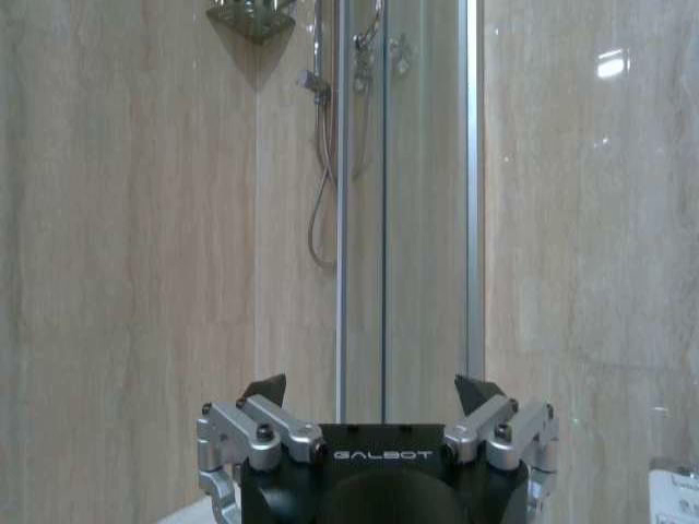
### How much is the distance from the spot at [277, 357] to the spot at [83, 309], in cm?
57.6 centimeters

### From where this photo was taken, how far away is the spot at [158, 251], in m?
1.093 meters

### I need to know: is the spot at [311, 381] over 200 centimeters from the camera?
No

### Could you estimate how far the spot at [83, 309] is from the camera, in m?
0.940 meters

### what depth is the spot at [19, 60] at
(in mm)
837 millimeters

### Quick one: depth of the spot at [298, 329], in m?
1.205 meters

